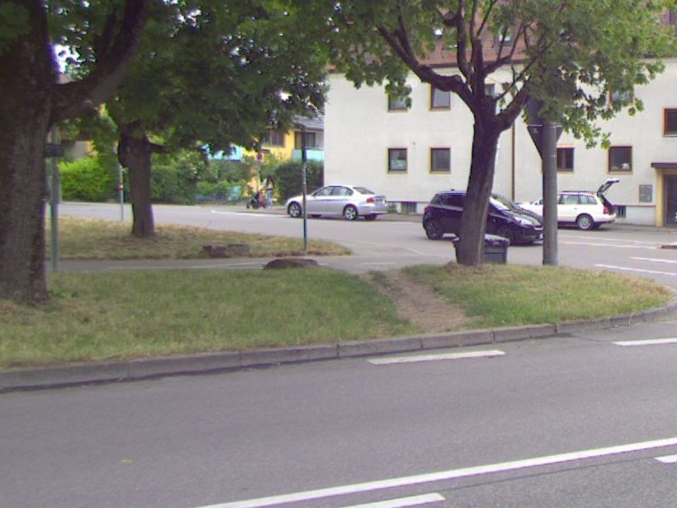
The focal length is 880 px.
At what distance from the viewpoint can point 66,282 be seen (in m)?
12.0

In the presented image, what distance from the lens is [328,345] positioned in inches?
357

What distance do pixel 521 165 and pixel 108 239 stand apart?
2175 centimetres

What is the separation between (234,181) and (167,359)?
6033 cm

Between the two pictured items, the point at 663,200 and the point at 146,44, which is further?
the point at 663,200

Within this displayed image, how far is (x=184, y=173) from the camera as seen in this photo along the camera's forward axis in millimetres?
53533

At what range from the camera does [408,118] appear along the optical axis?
4040cm

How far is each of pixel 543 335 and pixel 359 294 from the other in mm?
2715

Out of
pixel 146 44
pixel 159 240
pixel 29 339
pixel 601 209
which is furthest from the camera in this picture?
pixel 601 209

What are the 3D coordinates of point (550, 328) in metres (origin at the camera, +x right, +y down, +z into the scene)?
(2.54, 0.87, 10.30)

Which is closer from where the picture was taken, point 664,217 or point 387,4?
point 387,4

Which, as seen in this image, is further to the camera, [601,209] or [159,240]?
[601,209]

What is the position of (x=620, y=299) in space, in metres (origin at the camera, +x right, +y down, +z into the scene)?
(3.85, 0.61, 11.56)

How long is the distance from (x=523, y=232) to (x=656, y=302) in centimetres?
1454

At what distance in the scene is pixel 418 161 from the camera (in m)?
40.3

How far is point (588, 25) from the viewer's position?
11740mm

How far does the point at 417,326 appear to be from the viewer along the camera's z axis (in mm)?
9847

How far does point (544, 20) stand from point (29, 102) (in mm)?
6638

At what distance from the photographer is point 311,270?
538 inches

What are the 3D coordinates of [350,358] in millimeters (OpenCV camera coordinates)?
(143, 968, 8575)

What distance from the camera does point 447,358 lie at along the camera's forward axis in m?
8.58

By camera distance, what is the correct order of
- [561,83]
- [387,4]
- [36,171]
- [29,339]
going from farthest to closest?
[561,83] → [36,171] → [387,4] → [29,339]

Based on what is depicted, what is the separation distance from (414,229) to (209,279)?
49.9 ft
